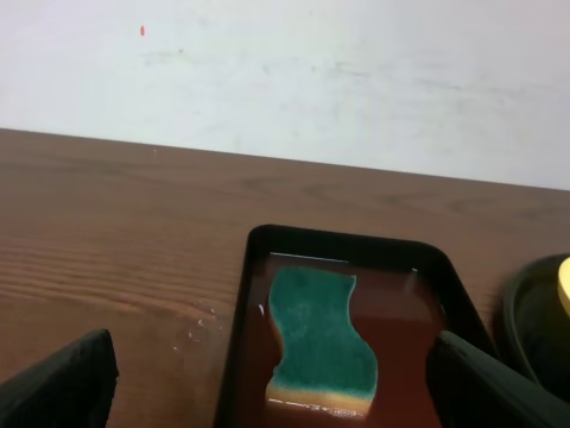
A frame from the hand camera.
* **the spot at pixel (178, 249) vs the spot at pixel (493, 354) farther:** The spot at pixel (178, 249)
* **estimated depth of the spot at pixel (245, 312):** 32cm
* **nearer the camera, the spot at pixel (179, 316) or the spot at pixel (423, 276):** The spot at pixel (179, 316)
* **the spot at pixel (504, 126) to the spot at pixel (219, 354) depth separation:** 30cm
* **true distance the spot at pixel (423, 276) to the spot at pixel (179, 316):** 24cm
